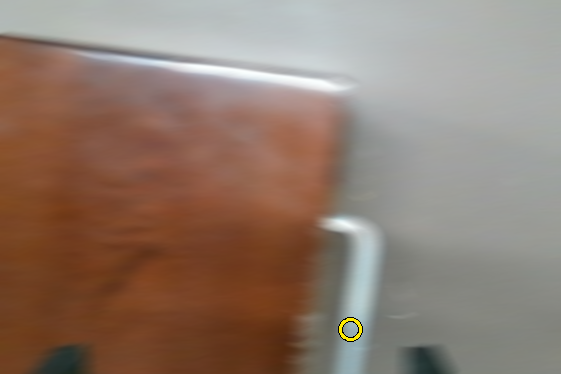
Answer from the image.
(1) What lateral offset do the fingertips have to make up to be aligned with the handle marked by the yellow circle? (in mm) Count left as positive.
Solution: -78
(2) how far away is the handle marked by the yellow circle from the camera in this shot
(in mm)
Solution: 533
